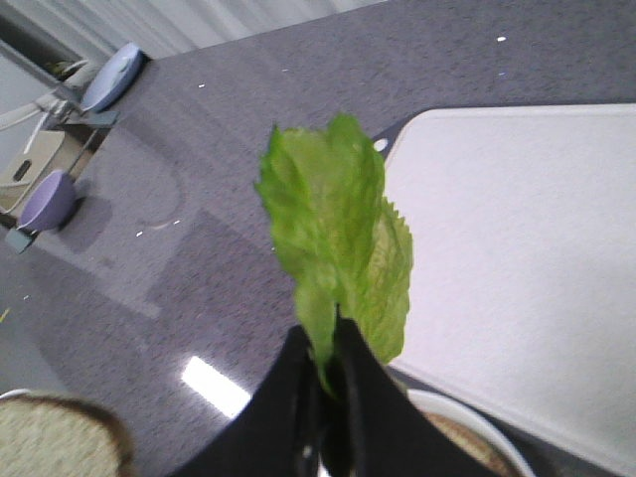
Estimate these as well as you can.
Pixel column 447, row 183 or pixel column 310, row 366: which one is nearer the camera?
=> pixel column 310, row 366
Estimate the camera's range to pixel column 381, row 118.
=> about 52.5 cm
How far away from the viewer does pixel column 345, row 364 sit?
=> about 9.2 cm
